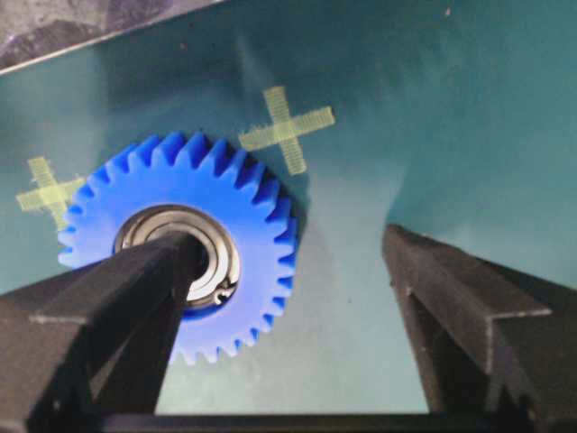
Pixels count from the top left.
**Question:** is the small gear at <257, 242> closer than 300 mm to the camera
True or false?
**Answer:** true

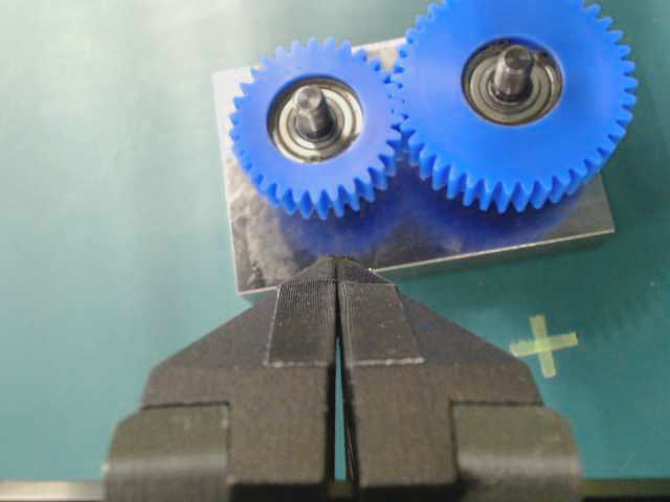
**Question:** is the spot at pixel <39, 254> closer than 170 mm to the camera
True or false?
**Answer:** false

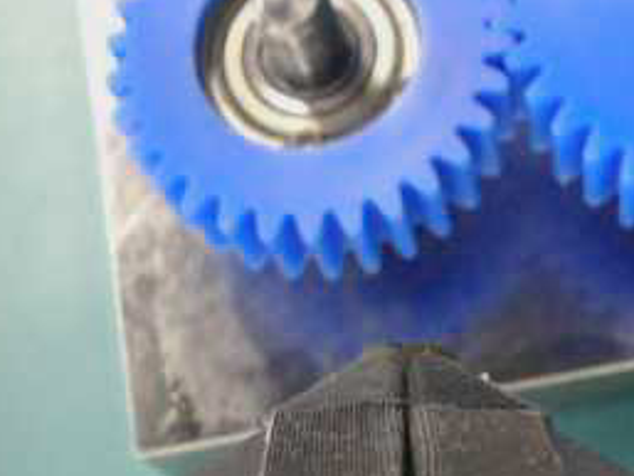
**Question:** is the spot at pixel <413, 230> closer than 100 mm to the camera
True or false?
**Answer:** false

